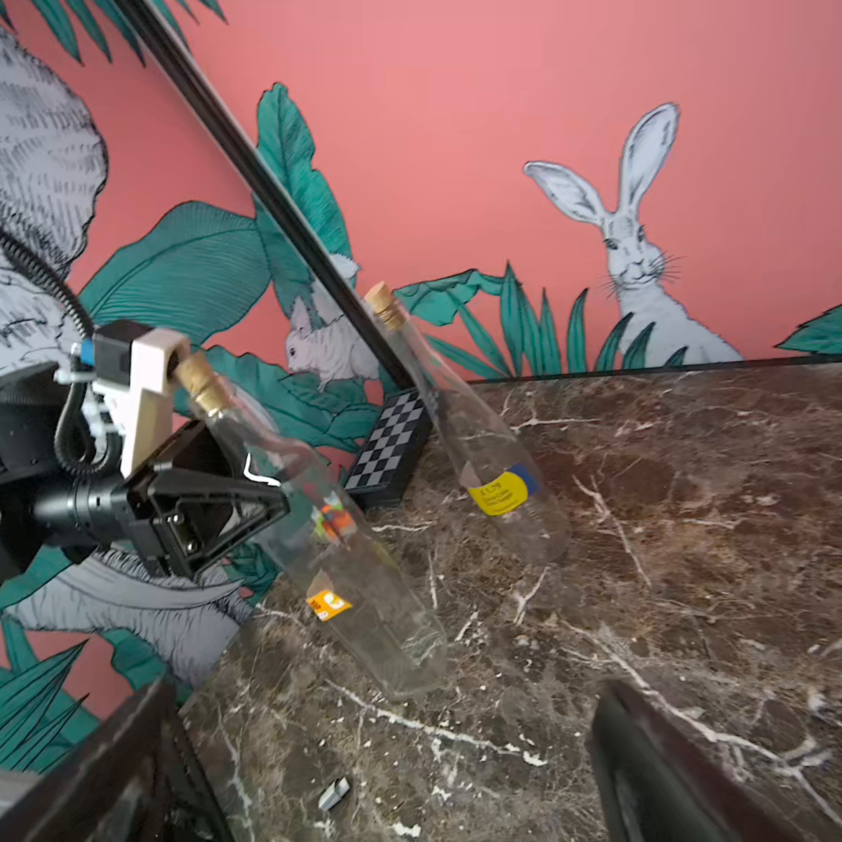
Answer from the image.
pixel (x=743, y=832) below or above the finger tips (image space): Below.
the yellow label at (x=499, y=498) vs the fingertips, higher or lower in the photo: Higher.
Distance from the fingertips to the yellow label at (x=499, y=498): 15.6in.
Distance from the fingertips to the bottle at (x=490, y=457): 14.8in.
